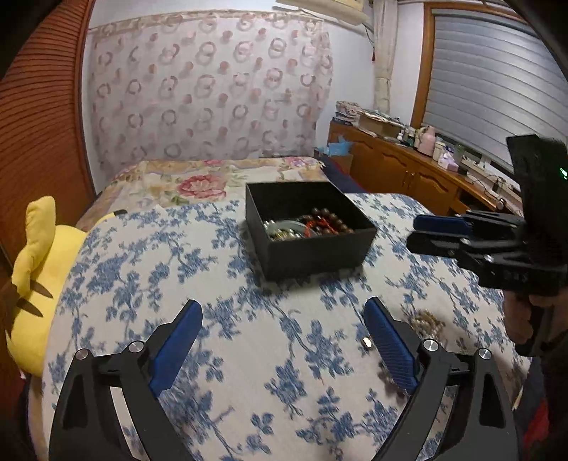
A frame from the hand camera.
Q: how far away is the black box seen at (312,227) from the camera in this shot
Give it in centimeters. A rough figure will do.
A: 28 centimetres.
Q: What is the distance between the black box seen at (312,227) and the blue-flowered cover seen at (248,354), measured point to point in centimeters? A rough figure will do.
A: 18 centimetres.
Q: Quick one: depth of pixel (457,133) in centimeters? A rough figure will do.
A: 119 centimetres.
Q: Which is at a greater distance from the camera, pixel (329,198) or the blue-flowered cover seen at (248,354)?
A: Pixel (329,198).
